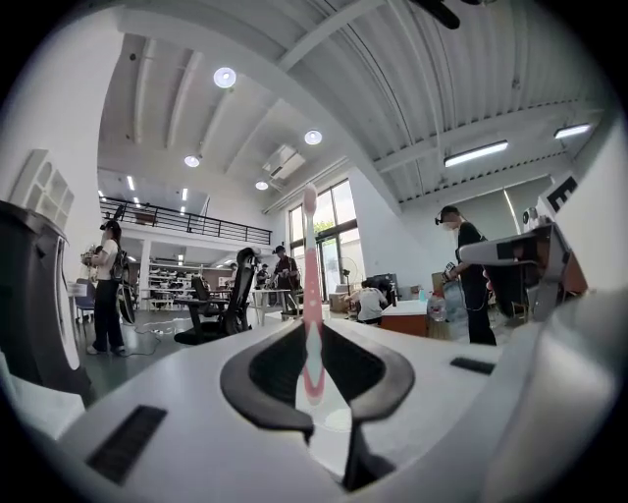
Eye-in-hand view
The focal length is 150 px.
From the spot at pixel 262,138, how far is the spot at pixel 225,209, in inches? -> ~132.5in
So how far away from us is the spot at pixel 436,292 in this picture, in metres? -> ~2.541m
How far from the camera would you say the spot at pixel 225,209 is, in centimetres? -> ~586.2cm
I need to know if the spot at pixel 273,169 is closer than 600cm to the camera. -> yes
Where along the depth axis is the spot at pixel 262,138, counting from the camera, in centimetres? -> ~443.2cm
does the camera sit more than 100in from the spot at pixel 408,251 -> yes
